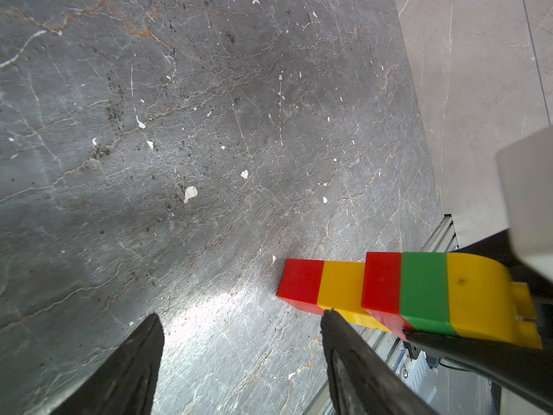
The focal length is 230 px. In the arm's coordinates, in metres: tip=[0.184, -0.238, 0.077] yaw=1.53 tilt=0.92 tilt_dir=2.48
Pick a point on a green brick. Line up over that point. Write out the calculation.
Green brick: pixel (425, 294)
Going straight down, the gripper lands at: (181, 305)
Error right in the picture ≈ 0.074 m
Error up in the picture ≈ 0.011 m
Picture right, in the arm's axes = (cos(yaw), sin(yaw)) = (cos(1.53), sin(1.53)) = (0.041, 0.999)
Picture up, in the arm's axes = (-sin(yaw), cos(yaw)) = (-0.999, 0.041)
Move = error right · picture right + error up · picture up = 0.074 · (0.041, 0.999) + 0.011 · (-0.999, 0.041) = (-0.008, 0.074) m
Target = tip + move = (0.184, -0.238) + (-0.008, 0.074) = (0.176, -0.164) m
Distance to move = √((-0.008)² + 0.074²) = 0.074 m
Lined up to begin with (within 0.02 m)? 0.074 ≥ 0.02, so no
